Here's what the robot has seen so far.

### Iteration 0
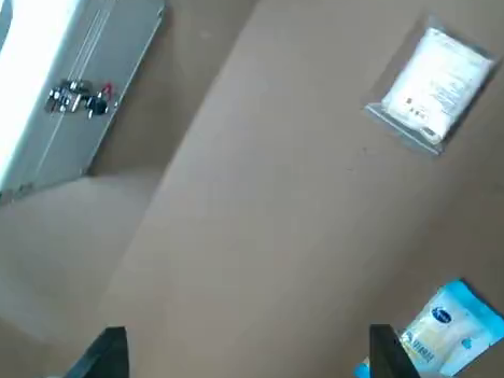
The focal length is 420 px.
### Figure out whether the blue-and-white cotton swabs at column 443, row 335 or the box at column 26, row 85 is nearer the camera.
The box

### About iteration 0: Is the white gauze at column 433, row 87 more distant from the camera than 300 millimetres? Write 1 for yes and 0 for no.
1


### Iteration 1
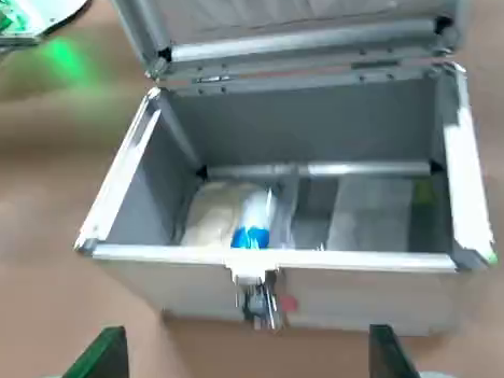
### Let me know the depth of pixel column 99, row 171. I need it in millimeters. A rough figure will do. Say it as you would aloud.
Five hundred three millimetres

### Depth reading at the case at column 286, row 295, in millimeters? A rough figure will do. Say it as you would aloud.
Two hundred sixty-nine millimetres

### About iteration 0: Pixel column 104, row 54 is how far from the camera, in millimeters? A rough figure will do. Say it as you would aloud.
Four hundred ten millimetres


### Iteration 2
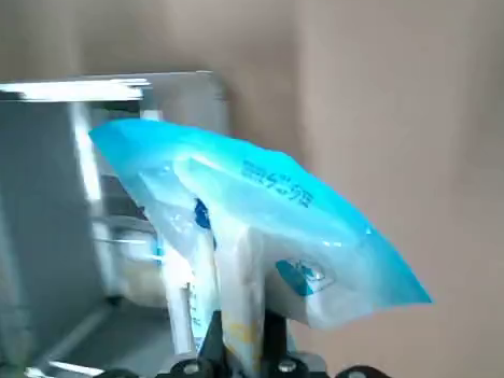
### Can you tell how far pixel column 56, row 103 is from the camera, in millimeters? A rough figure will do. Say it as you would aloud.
Three hundred eighty-one millimetres

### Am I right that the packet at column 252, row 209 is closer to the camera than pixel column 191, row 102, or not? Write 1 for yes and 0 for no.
1

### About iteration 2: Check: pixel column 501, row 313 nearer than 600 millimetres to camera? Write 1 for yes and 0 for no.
1


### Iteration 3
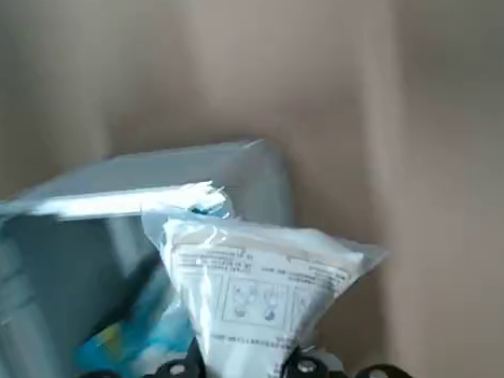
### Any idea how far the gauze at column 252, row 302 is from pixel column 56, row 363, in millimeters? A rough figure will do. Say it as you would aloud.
Two hundred fifty-one millimetres

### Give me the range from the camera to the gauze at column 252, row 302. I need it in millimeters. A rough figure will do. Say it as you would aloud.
One hundred fifteen millimetres

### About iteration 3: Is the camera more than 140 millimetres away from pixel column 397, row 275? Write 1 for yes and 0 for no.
1

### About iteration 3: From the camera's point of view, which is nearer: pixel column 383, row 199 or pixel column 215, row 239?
Pixel column 215, row 239

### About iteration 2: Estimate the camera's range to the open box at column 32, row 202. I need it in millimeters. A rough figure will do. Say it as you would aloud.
Three hundred sixty-four millimetres

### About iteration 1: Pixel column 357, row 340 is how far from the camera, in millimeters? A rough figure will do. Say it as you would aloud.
Three hundred eight millimetres

